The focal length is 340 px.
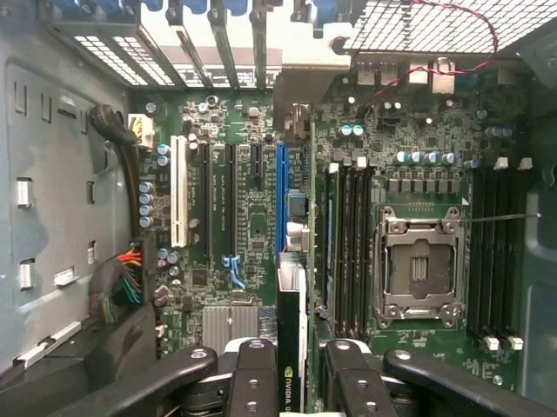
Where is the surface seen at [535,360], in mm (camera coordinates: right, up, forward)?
(212, -121, 278)

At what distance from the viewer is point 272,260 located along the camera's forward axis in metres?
0.281

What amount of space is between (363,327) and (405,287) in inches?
1.87

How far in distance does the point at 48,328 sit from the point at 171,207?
0.116 metres

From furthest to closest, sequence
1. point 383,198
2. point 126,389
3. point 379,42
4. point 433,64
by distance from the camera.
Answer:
1. point 383,198
2. point 433,64
3. point 379,42
4. point 126,389

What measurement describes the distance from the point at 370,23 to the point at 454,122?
0.417ft

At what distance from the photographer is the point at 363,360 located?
9.8cm

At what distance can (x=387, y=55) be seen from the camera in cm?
24.5

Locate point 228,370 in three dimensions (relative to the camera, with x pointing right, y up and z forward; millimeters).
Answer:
(-14, -46, 98)

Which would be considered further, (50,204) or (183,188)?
(183,188)

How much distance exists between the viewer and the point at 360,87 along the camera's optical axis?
0.271 metres

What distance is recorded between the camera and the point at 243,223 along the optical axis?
0.280 m

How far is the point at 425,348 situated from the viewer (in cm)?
29.1

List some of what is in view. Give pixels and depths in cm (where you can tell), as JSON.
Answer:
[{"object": "CPU socket", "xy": [419, 266], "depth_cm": 28.4}, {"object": "gpu", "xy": [294, 301]}]

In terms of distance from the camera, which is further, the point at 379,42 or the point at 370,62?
the point at 370,62

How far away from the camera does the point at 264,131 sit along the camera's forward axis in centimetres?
27.6

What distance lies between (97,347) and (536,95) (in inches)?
14.11

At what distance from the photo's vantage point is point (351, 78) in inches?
10.54
